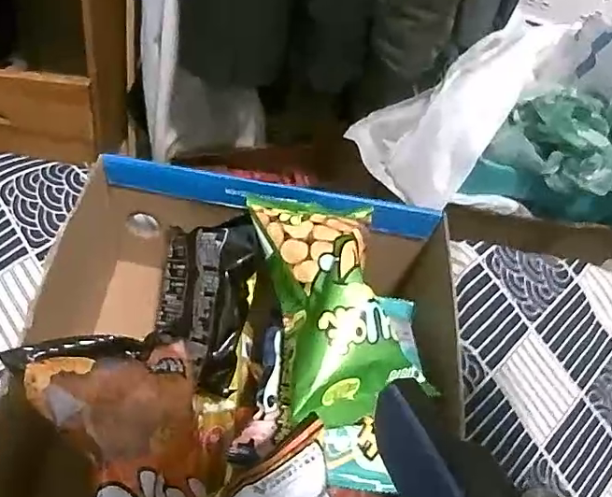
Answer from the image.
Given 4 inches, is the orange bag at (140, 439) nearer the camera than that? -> No.
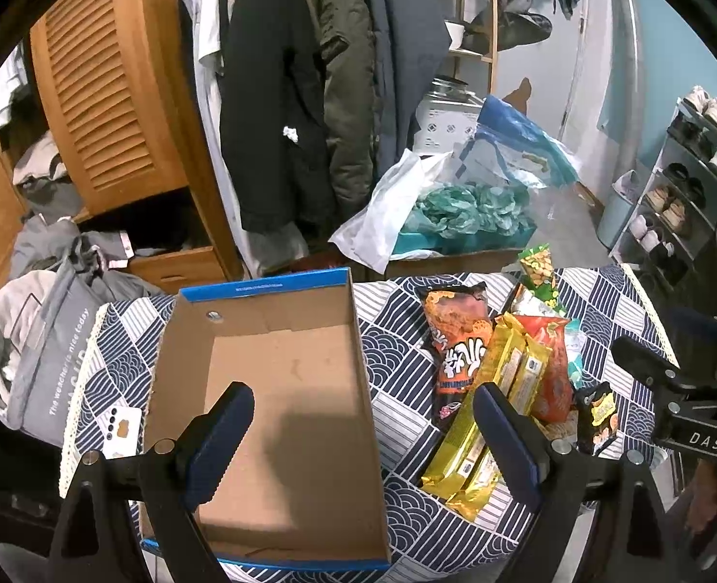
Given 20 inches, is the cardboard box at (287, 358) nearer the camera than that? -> Yes.
